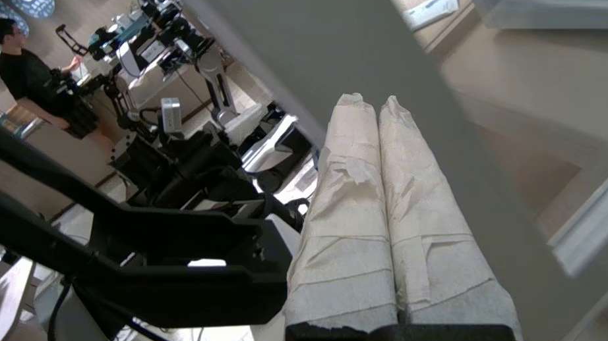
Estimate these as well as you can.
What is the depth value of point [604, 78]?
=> 47.4 centimeters
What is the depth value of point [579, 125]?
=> 46.5 centimeters
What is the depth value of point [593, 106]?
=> 46.3 centimeters
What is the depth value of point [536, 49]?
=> 57.9 centimeters
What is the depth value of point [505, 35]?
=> 64.9 centimeters
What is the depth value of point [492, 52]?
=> 64.1 centimeters
